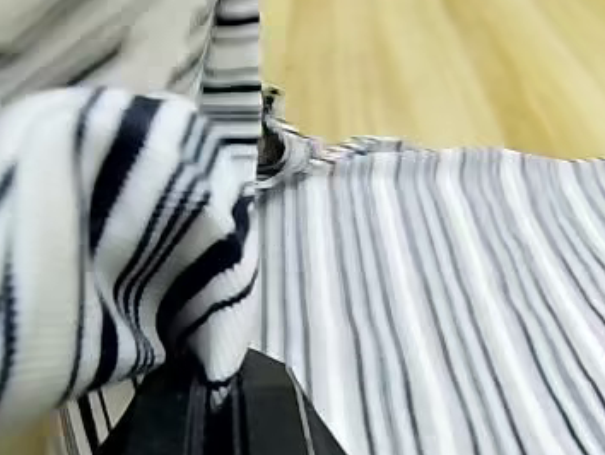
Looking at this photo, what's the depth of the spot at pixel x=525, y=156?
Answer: 34.6 cm
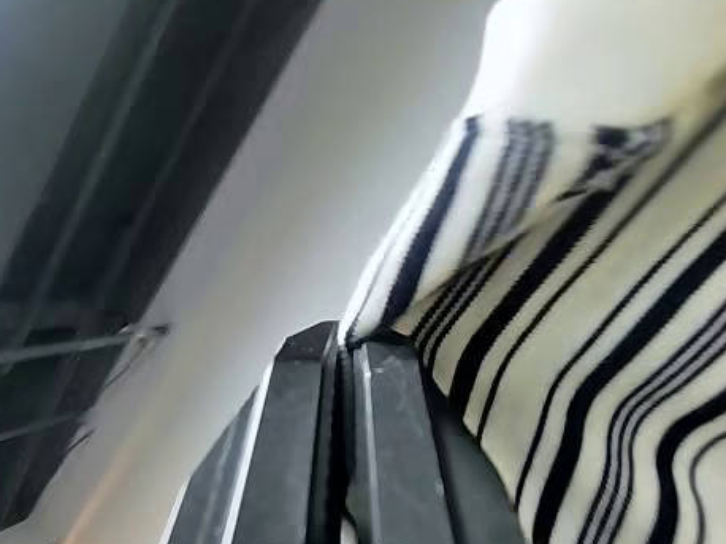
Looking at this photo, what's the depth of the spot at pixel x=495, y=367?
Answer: 9.6 cm
